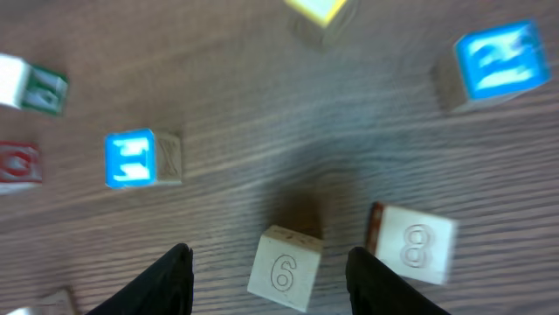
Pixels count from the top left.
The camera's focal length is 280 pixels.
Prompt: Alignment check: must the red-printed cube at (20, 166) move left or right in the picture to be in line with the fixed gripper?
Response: Right

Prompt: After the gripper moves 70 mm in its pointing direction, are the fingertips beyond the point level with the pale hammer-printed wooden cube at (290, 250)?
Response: Yes

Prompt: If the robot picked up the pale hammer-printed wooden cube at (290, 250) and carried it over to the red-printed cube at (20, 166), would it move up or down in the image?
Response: Up

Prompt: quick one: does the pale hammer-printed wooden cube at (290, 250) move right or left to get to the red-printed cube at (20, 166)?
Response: Left

